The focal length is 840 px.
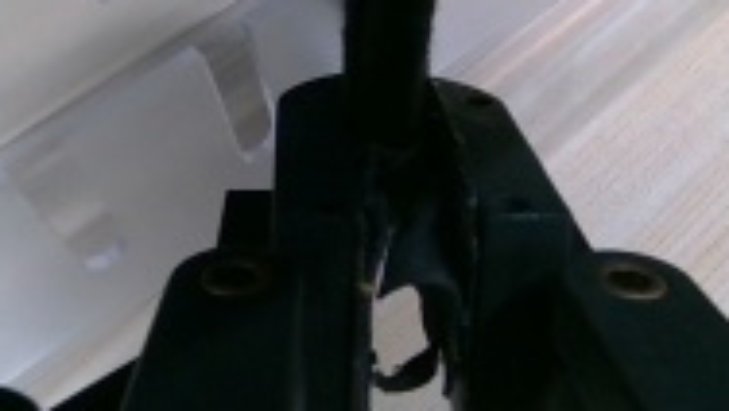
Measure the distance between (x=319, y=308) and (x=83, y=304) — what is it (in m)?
0.107

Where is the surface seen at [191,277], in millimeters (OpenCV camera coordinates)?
(-15, 6, 74)

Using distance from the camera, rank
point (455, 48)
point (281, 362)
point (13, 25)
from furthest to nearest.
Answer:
1. point (455, 48)
2. point (13, 25)
3. point (281, 362)

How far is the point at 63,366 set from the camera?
0.184 metres

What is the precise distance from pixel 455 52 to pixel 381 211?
133mm

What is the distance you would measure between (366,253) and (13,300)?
96 mm

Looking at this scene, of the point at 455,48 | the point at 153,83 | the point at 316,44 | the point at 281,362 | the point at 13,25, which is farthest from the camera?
the point at 455,48

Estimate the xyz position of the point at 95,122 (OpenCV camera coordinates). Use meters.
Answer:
(-0.045, -0.014, 0.138)

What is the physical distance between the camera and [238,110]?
0.162 meters

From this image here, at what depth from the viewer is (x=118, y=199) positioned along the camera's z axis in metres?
0.157

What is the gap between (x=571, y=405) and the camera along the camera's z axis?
0.261 feet

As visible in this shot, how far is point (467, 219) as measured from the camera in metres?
0.083

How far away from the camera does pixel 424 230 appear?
0.094 m

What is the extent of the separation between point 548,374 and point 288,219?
29 millimetres

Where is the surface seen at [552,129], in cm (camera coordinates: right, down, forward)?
(4.8, -2.0, 22.1)

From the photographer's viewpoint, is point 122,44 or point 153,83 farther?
point 122,44

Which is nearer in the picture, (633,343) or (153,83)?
(633,343)

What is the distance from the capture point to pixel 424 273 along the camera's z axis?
0.092 meters

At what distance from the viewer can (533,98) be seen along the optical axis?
0.226 meters

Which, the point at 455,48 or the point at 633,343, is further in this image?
the point at 455,48

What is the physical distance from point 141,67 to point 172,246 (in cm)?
6.9

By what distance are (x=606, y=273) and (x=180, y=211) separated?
0.112 meters

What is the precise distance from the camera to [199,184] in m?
0.171
